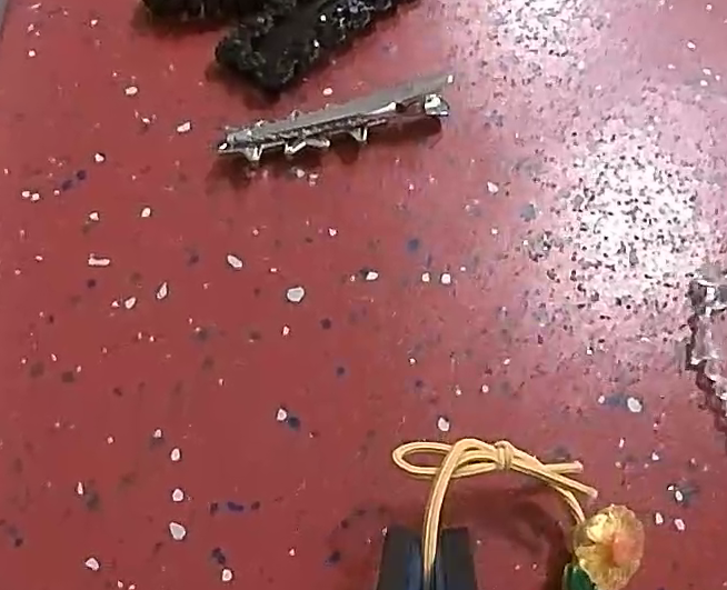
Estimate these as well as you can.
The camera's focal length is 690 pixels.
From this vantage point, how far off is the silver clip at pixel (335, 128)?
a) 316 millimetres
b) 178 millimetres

b) 178 millimetres

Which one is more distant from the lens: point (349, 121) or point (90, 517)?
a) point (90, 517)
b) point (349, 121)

b) point (349, 121)

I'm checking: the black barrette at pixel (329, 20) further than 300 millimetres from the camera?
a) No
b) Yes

a) No

